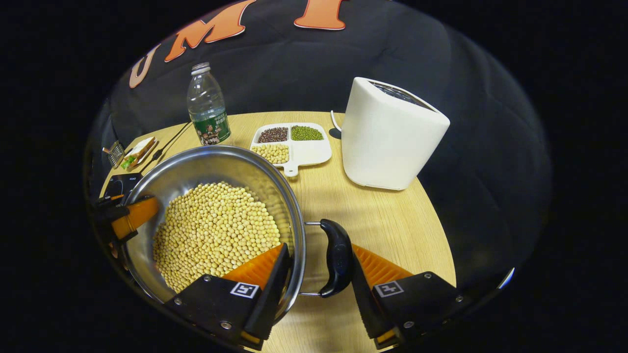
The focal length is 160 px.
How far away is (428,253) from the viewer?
0.149m

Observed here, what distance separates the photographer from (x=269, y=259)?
109mm

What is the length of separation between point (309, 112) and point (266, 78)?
0.689 feet

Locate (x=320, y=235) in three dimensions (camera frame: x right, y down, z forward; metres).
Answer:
(0.012, 0.054, 0.171)

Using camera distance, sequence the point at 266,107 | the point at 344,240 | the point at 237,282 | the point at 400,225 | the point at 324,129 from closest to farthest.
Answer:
the point at 237,282
the point at 344,240
the point at 400,225
the point at 324,129
the point at 266,107

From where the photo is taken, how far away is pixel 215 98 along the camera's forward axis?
158 mm

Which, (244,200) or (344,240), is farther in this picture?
(244,200)

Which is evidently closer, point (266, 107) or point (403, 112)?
point (403, 112)

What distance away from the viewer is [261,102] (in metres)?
0.462

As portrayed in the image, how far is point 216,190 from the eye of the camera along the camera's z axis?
0.192 m

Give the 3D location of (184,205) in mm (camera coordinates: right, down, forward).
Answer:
(-175, 22, 174)

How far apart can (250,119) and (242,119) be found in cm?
3.1

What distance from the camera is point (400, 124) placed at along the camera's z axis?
0.445ft

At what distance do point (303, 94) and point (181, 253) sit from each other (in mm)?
575

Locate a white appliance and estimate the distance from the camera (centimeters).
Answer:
(390, 132), 14.7 centimeters

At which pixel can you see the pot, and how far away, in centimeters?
(216, 167), 18.1 centimeters

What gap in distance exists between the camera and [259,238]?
165 millimetres

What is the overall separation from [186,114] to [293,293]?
714 mm

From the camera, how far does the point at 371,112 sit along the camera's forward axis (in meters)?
0.140
